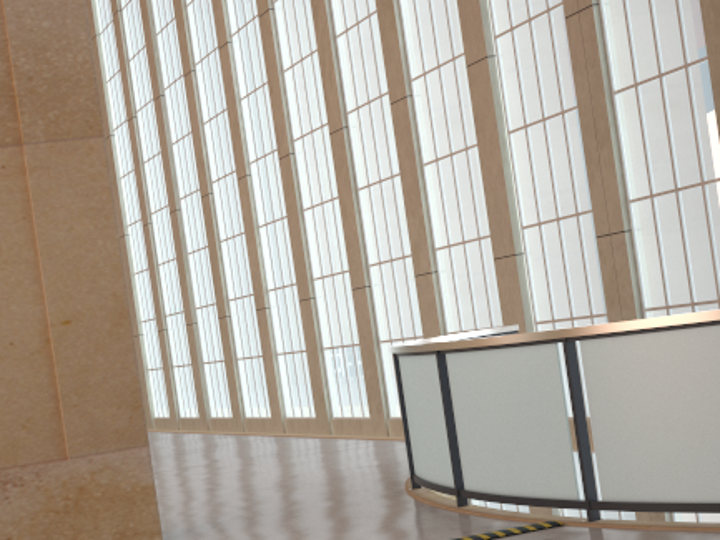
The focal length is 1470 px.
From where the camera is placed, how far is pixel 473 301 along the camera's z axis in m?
28.2

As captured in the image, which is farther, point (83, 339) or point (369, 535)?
point (369, 535)

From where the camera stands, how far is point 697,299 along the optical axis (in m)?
22.0

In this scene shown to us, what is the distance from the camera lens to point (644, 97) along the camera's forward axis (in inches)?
893

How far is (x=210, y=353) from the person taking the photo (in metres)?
43.7

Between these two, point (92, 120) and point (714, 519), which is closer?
point (92, 120)

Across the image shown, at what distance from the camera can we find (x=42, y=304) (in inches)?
371

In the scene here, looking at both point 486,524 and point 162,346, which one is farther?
point 162,346

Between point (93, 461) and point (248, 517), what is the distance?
8054 mm

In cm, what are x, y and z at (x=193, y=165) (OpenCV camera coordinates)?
(-485, -305, 4290)

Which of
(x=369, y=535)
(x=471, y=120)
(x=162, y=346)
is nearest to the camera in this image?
(x=369, y=535)

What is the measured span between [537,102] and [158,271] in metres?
24.3

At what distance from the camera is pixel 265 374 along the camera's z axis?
3898cm

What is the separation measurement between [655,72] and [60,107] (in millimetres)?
14351

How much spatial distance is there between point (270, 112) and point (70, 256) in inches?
1086

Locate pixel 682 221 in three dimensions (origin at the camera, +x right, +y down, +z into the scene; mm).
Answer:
(4627, -674, 22120)

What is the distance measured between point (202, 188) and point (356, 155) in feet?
34.9

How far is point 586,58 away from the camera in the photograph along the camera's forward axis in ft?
77.8

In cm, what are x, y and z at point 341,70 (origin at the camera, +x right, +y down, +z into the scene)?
(-43, -433, 3255)

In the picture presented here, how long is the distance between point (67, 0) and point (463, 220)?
19.0 m

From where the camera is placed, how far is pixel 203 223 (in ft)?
140

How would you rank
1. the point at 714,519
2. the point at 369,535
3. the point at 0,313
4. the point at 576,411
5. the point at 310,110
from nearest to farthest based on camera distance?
1. the point at 0,313
2. the point at 576,411
3. the point at 369,535
4. the point at 714,519
5. the point at 310,110

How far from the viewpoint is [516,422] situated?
14.3m
